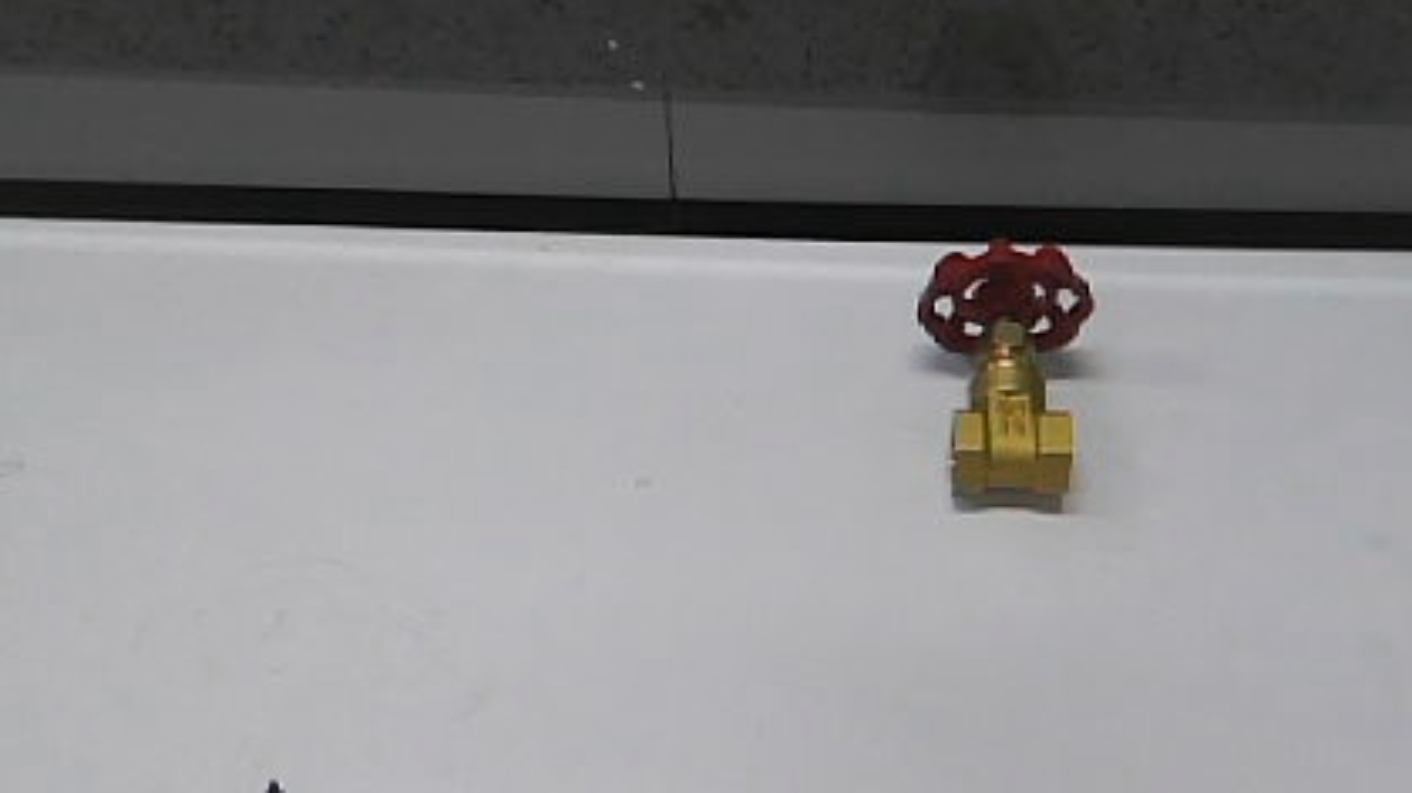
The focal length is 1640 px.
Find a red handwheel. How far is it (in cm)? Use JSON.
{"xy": [1000, 283], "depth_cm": 48.8}
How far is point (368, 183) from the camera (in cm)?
55.3
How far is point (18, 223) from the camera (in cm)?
54.7
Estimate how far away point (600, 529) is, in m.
0.47
